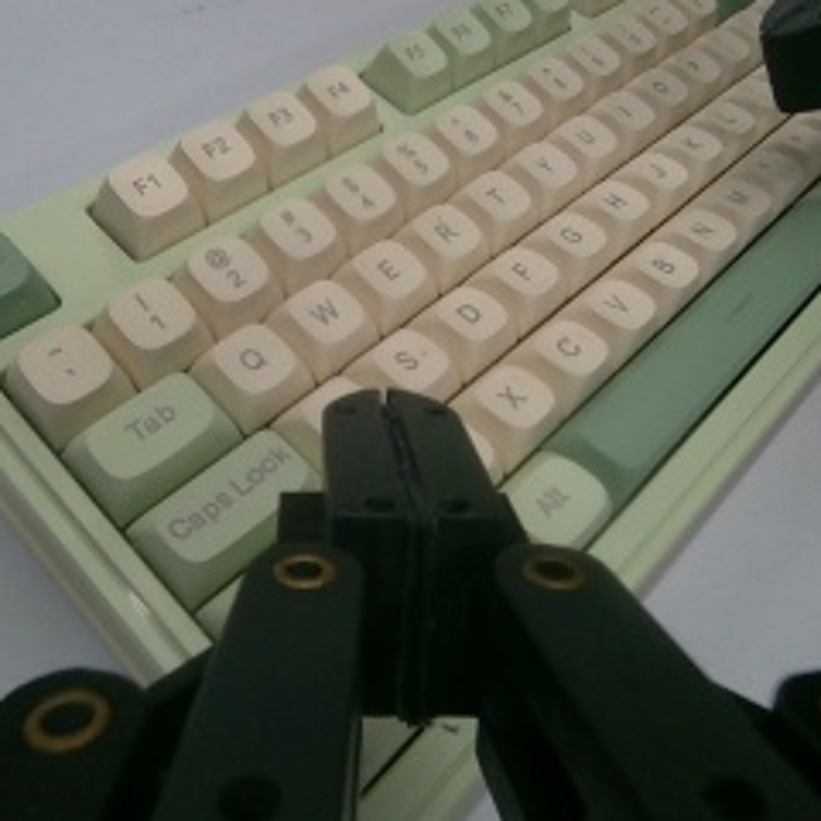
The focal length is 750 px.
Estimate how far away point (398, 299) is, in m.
0.155
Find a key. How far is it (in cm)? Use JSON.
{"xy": [165, 432], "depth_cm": 13.0}
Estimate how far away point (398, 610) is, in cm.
7.8
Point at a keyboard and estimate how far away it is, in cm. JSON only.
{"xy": [525, 224], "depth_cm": 17.5}
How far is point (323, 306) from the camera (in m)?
0.151
